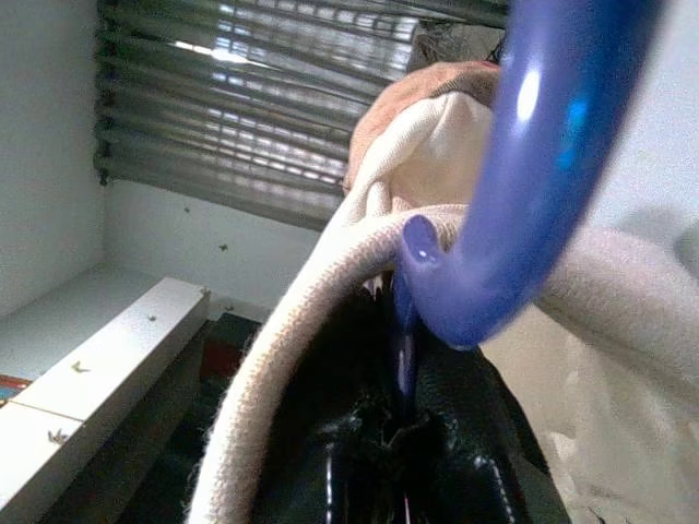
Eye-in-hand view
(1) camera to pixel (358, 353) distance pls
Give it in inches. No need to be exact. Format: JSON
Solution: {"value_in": 3}
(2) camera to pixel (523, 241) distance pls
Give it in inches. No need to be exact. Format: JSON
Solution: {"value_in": 2}
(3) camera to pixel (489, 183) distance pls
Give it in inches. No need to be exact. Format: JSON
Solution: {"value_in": 2}
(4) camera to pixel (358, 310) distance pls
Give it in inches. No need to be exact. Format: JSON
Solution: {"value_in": 3}
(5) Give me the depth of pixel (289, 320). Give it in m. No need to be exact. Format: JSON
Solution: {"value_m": 0.06}
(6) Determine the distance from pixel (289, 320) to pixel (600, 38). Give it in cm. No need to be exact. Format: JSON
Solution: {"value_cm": 5}
